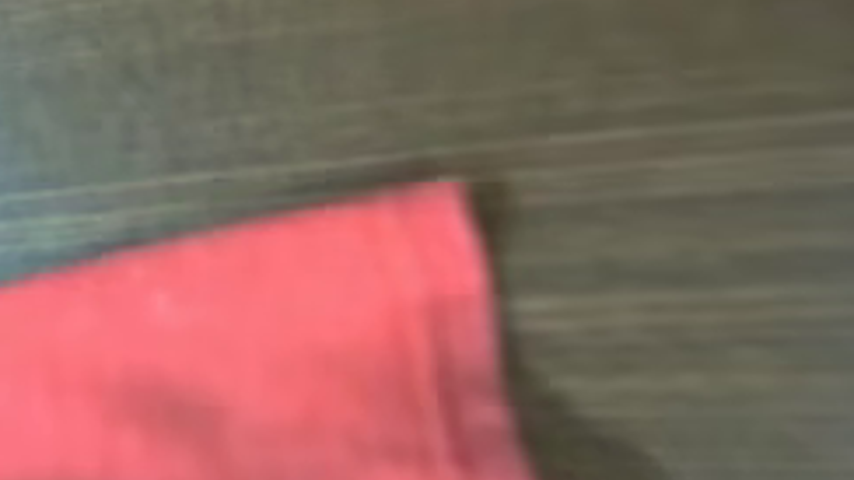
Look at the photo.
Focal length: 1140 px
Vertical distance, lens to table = 0.196 m
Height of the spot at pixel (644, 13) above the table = 0.000 m
